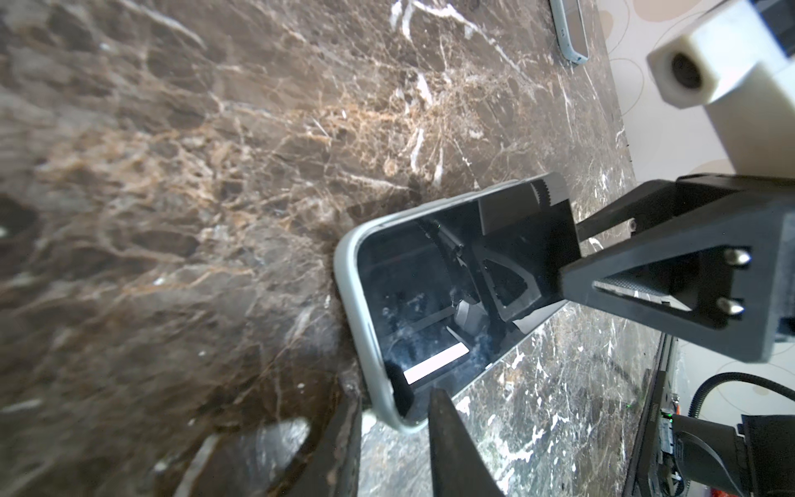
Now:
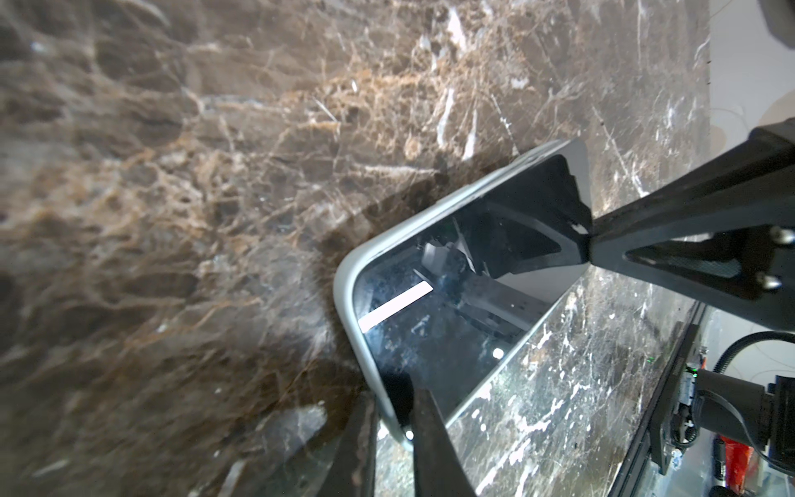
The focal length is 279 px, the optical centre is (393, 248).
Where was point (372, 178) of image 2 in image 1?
[356, 185]
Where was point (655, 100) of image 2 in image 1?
[589, 165]
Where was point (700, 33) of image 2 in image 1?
[616, 124]
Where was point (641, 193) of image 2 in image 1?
[590, 239]
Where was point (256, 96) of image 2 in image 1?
[265, 107]
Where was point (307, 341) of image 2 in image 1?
[292, 319]
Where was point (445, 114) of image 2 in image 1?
[417, 147]
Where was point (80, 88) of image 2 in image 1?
[130, 78]
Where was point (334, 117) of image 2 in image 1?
[327, 133]
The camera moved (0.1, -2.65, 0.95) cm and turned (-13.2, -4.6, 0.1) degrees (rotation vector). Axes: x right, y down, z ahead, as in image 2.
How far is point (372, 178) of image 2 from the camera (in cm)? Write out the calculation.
Same point in image 1: (356, 185)
Lens distortion: small
Corrected for the turn = (356, 185) rotated by (13.2, 4.6, -0.1) degrees = (376, 113)
Shift in y = 113 - 178 = -65 px
Pixels from centre = 113 - 248 = -135 px
Depth = (focal length × move down - pixels from centre × move ahead) / shift = (279 × (-2.65) - (-135) × 0.95) / (-65) = (-739.35 - (-128.25)) / (-65) = -611.1 / (-65) = 9.4 cm
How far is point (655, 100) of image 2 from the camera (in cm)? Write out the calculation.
Same point in image 1: (589, 165)
Lens distortion: small, but non-square pixels can throw off triangulation
Depth ≈ 26.5 cm
